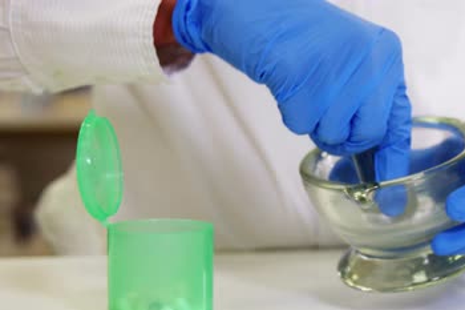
Length of the green bottle cap (longest side), in m?
0.056 m.

How far would I have to move to get from the green bottle cap @ column 98, row 168 to the green plastic pill bottle @ column 145, row 250 in a straight line, in m?
0.053 m.

